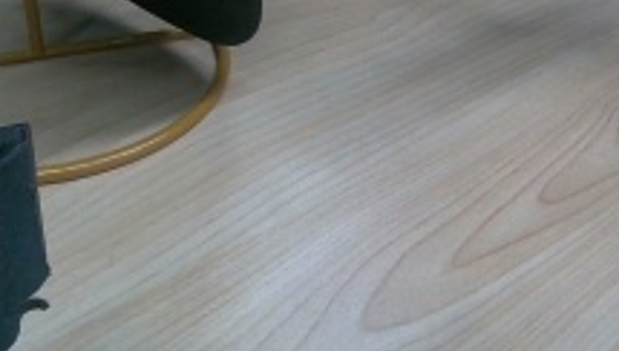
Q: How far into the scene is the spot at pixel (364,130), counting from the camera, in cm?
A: Around 24.2 centimetres.
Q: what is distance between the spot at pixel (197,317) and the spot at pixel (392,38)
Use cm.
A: 18.3 centimetres or so.
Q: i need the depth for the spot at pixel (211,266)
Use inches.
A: 7.2 inches or so.
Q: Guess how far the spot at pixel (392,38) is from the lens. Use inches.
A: The depth is 11.9 inches.
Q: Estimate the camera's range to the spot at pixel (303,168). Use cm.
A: Roughly 22.1 centimetres.
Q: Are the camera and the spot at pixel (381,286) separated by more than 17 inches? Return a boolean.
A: False
